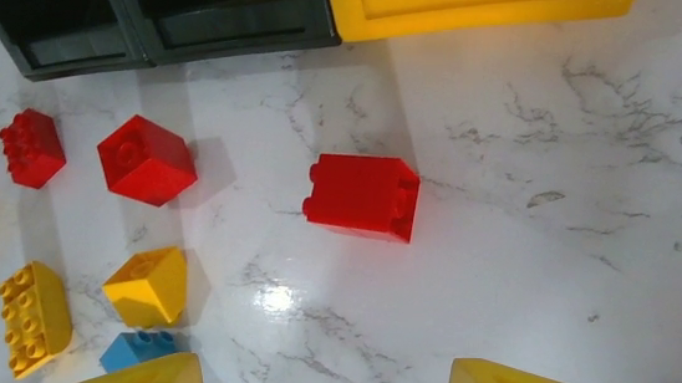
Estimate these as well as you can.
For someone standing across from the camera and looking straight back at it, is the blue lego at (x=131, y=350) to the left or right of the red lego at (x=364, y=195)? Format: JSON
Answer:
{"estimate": "right"}
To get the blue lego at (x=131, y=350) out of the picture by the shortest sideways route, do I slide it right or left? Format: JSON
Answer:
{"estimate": "left"}
